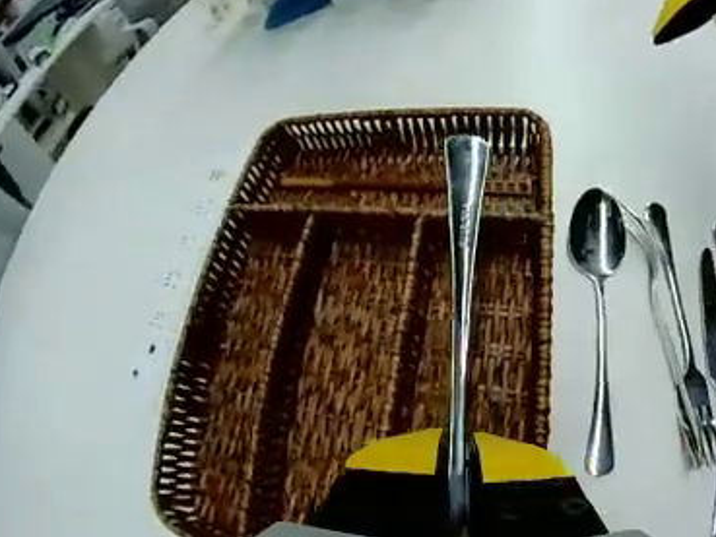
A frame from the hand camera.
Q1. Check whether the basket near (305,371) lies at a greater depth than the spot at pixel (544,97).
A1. no

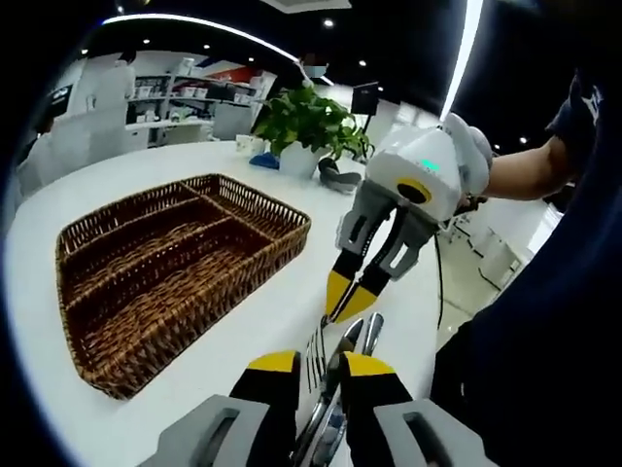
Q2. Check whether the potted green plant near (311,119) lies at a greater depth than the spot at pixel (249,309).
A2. yes

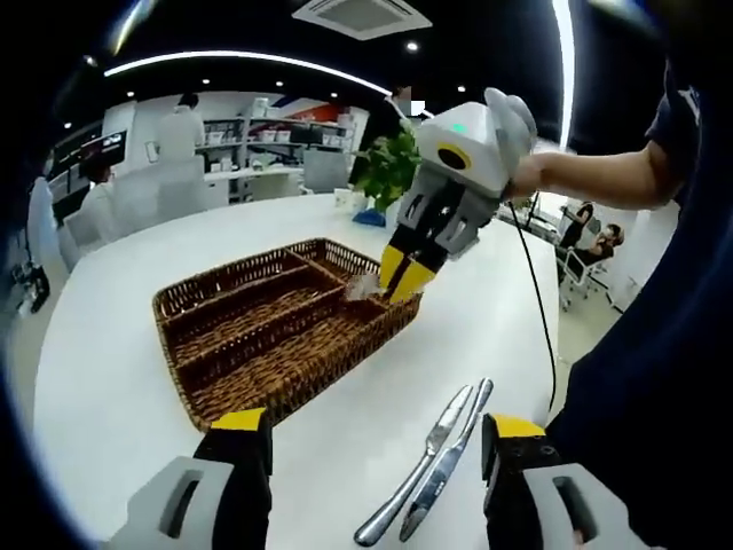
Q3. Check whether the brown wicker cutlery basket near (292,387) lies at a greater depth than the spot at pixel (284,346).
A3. no

